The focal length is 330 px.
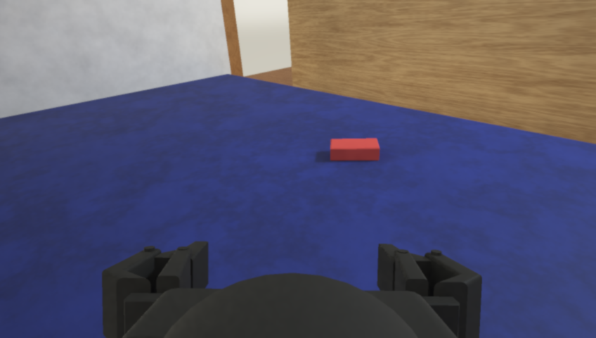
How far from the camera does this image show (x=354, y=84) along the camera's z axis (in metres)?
1.037

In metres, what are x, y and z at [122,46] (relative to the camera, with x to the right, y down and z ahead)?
(-0.442, -0.307, 0.829)

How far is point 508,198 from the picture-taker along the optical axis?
322 millimetres

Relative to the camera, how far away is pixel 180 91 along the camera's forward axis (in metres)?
0.845

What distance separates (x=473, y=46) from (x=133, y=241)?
0.787 meters

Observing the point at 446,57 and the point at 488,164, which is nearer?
the point at 488,164

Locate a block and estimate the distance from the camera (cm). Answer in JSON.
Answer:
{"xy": [354, 149], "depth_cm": 41.1}

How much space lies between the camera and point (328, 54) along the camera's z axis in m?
1.076

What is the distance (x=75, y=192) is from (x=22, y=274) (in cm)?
13.9

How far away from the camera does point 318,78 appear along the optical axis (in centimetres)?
114.8

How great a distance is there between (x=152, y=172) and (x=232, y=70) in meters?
1.811

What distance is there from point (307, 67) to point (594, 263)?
3.409 feet

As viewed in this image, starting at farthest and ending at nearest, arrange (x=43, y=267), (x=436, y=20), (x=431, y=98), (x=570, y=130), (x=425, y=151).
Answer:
1. (x=431, y=98)
2. (x=436, y=20)
3. (x=570, y=130)
4. (x=425, y=151)
5. (x=43, y=267)

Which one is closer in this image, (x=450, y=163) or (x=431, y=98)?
(x=450, y=163)

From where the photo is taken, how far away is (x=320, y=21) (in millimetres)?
1053

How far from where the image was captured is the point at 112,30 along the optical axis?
2.640ft

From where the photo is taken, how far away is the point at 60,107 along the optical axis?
771 millimetres

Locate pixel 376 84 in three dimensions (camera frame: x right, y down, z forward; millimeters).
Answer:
(232, -251, 976)
